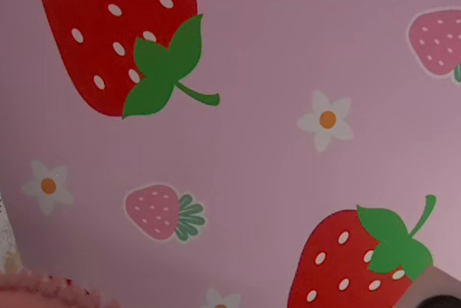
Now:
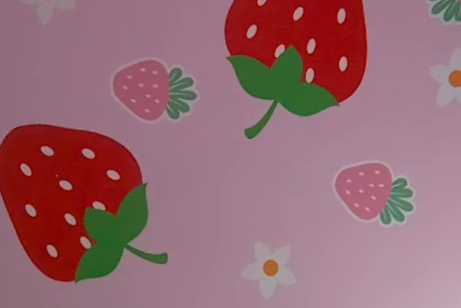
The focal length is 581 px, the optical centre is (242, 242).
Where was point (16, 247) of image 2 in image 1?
[62, 75]
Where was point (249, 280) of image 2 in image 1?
[303, 131]
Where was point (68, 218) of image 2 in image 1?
[117, 47]
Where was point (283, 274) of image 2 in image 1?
[341, 128]
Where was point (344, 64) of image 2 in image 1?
out of view
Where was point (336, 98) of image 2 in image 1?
out of view
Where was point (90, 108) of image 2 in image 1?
out of view
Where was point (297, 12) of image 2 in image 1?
out of view
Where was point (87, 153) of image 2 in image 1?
out of view
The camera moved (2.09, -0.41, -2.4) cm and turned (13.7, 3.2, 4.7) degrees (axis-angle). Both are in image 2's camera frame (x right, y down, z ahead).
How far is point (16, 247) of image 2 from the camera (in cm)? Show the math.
Match in image 1: (62, 75)
Lens distortion: small, but non-square pixels can throw off triangulation
Depth by eye ≈ 68.7 cm
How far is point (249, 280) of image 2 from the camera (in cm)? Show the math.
Match in image 1: (303, 131)
Lens distortion: small, but non-square pixels can throw off triangulation
Depth by eye ≈ 69.6 cm
